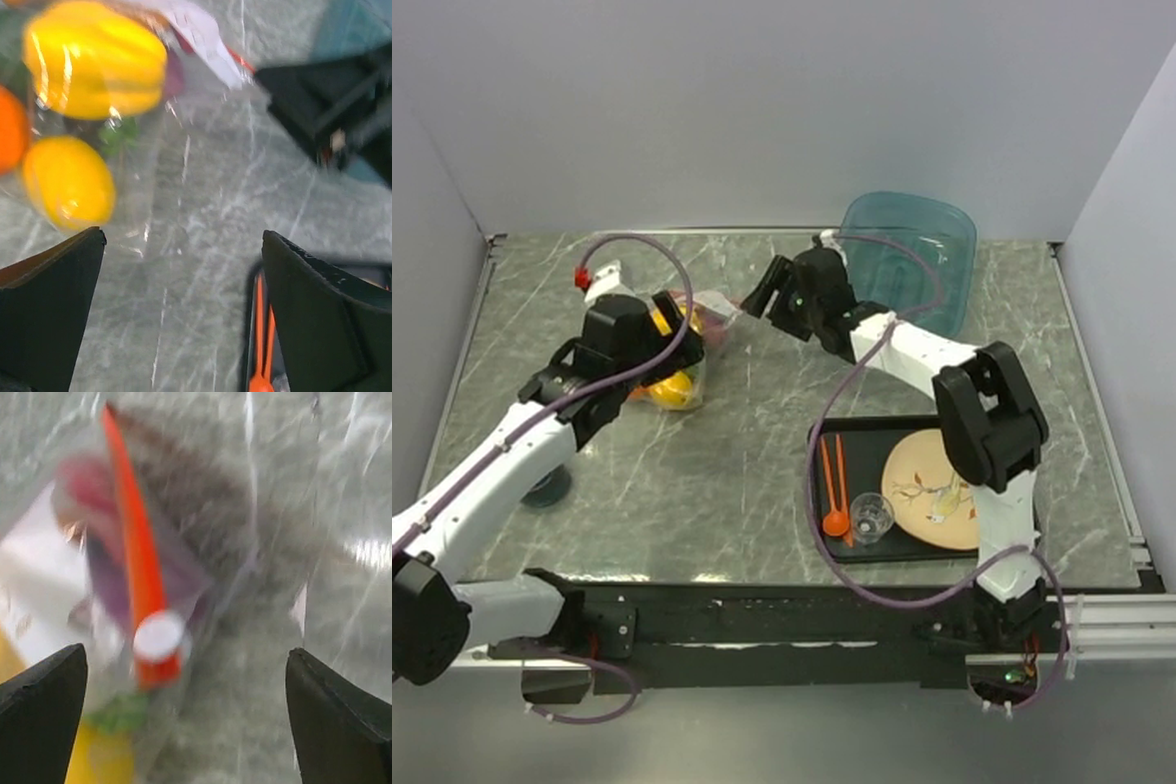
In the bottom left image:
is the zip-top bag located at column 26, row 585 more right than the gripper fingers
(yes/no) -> No
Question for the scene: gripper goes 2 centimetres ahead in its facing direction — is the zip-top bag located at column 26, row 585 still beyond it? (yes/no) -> Yes
